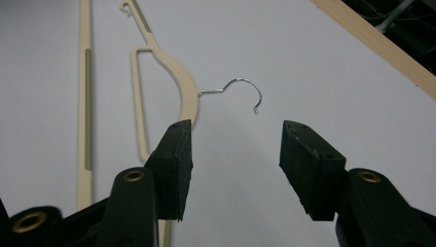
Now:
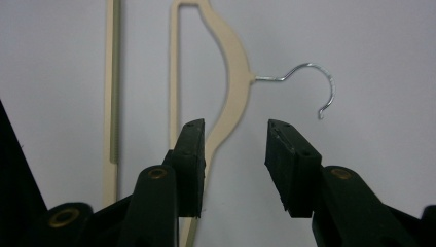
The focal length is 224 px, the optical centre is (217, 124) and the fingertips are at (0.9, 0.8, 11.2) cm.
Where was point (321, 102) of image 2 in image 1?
[254, 102]
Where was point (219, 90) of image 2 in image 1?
[175, 103]
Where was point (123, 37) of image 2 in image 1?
[94, 75]
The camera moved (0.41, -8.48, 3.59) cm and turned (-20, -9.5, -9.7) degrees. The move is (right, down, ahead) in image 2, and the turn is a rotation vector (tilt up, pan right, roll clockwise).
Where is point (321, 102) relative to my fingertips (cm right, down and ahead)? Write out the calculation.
Same point in image 1: (254, 102)
Lens distortion: small
Without the rotation = (254, 102) rotated by (20, 9.5, 9.7) degrees = (311, 25)
Parallax in y = 25 − 102 = -77 px
Pixels from centre = 25 − 124 = -99 px
Depth = (focal length × move down − pixels from centre × move ahead) / parallax = (224 × (-8.48) − (-99) × 3.59) / (-77) = (-1899.52 − (-355.41)) / (-77) = -1544.11 / (-77) = 20.1 cm
Right of the camera = (x − centre x) × depth / focal length = (321 − 217) × 20.1 / 224 = 9.3 cm
Down from the camera = (y − centre y) × depth / focal length = (102 − 124) × 20.1 / 224 = -2.0 cm
From the fingertips = (right, down, depth) − fingertips = (9.3, -2.0, 20.1) − (0.9, 0.8, 11.2) = (8.4, -2.8, 8.9) cm
Between the fingers? no
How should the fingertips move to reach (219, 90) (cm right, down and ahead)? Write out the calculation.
Same point in image 1: (175, 103)
Lens distortion: small
Without the rotation = (175, 103) rotated by (20, 9.5, 9.7) degrees = (222, 15)
Parallax in y = 15 − 90 = -75 px
Pixels from centre = 15 − 124 = -109 px
Depth = (focal length × move down − pixels from centre × move ahead) / parallax = (224 × (-8.48) − (-109) × 3.59) / (-75) = (-1899.52 − (-391.31)) / (-75) = -1508.21 / (-75) = 20.1 cm
Right of the camera = (x − centre x) × depth / focal length = (219 − 217) × 20.1 / 224 = 0.2 cm
Down from the camera = (y − centre y) × depth / focal length = (90 − 124) × 20.1 / 224 = -3.1 cm
From the fingertips = (right, down, depth) − fingertips = (0.2, -3.1, 20.1) − (0.9, 0.8, 11.2) = (-0.7, -3.9, 8.9) cm
Between the fingers? no
